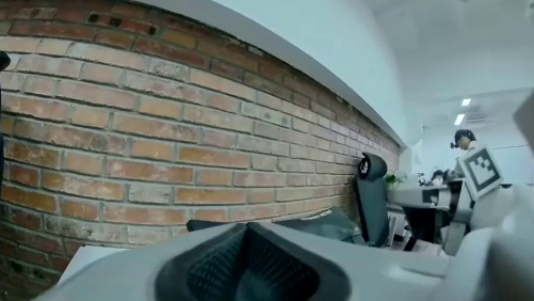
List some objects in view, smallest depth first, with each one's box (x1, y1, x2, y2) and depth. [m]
black bag: [187, 207, 365, 244]; 0.249 m
black office chair: [354, 153, 389, 248]; 0.858 m
green plant: [385, 172, 407, 187]; 1.132 m

